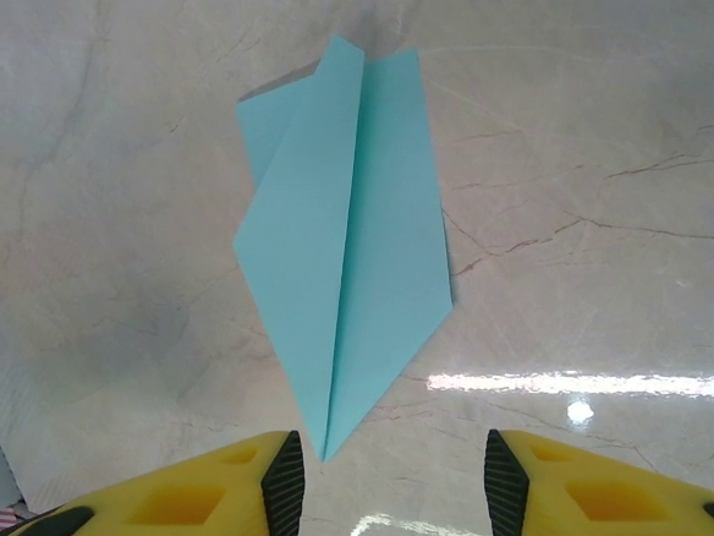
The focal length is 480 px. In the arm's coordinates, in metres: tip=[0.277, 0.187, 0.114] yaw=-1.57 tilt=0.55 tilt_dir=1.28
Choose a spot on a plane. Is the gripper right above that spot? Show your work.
Plane: pixel (349, 249)
Spot straight below the gripper: (534, 293)
Offset right in the picture ≈ -0.083 m
Offset up in the picture ≈ 0.007 m
Picture right, in the arm's axes = (cos(yaw), sin(yaw)) = (cos(-1.57), sin(-1.57)) = (0.001, -1.000)
Picture up, in the arm's axes = (-sin(yaw), cos(yaw)) = (1.000, 0.001)
Move = offset right × picture right + offset up × picture up = -0.083 × (0.001, -1.000) + 0.007 × (1.000, 0.001) = (0.007, 0.083) m
Goal = tip + move = (0.277, 0.187) + (0.007, 0.083) = (0.284, 0.270) m
Distance to move = √(0.007² + 0.083²) = 0.083 m
Lined up (within 0.02 m)? 0.083 ≥ 0.02, so no
